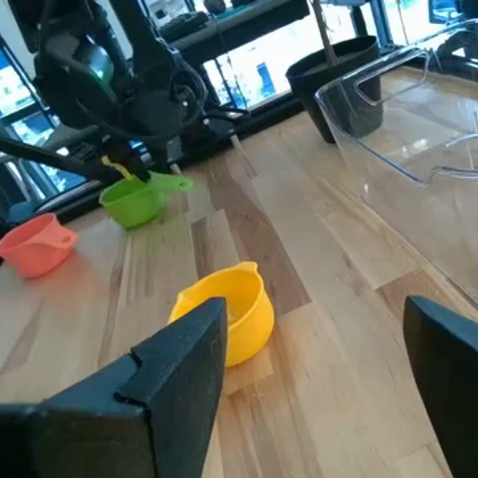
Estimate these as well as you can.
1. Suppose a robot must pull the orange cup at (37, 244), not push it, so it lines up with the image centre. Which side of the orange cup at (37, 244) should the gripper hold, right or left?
Right.
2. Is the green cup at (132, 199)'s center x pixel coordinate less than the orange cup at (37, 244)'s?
No.
